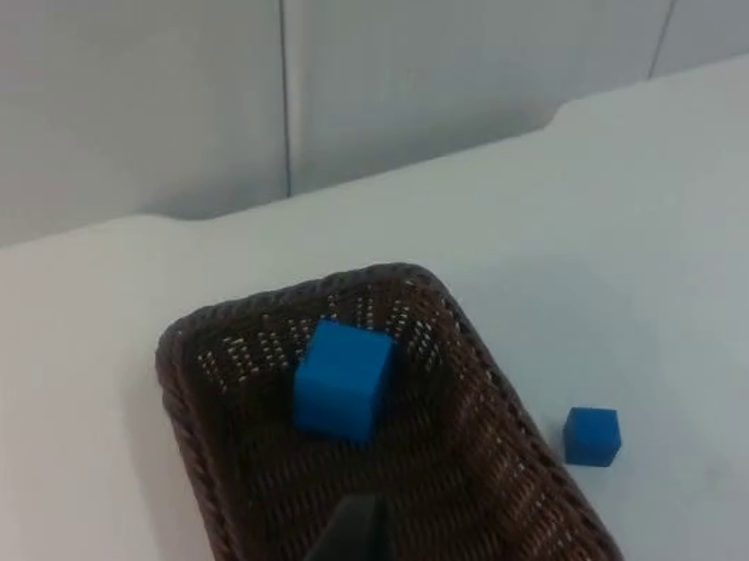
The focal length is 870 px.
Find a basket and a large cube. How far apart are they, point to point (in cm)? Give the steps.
Basket: pixel (521, 483), depth ≈ 50.7 cm
Large cube: pixel (339, 379), depth ≈ 51.9 cm
Offset across the image ≈ 12.2 cm
Depth offset = 51.9 - 50.7 = 1.2 cm
Total distance = sqrt(offset across the image^2 + depth offset^2) = sqrt(12.2^2 + 1.2^2) = 12.3 cm
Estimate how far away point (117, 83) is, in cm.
61.9
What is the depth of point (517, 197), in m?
0.76
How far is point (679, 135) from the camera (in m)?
0.85
